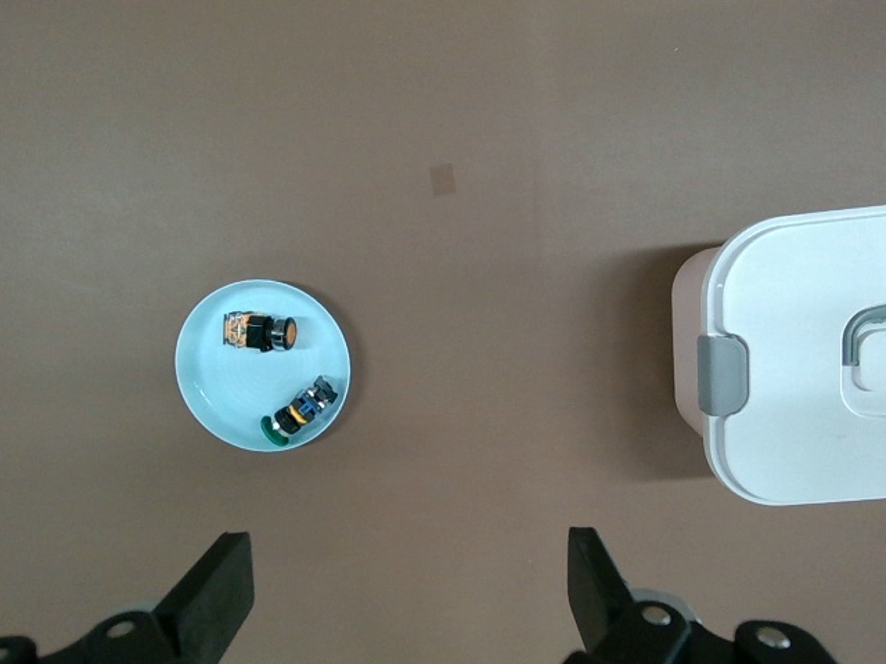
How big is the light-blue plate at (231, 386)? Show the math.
Physical size ≈ 18.3 cm
Opposite edges: (176, 365), (349, 365)
Size in pixels = 349 − 176 = 173 px
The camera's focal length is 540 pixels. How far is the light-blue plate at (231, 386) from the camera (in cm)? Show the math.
Distance = focal length × physical size ÷ size in pixels = 540 × 18.3 ÷ 173 = 57.1 cm
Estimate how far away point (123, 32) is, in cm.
52.7
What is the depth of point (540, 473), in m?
0.596
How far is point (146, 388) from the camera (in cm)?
58.3
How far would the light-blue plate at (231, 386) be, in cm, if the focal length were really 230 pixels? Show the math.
Distance = focal length × physical size ÷ size in pixels = 230 × 18.3 ÷ 173 = 24.3 cm
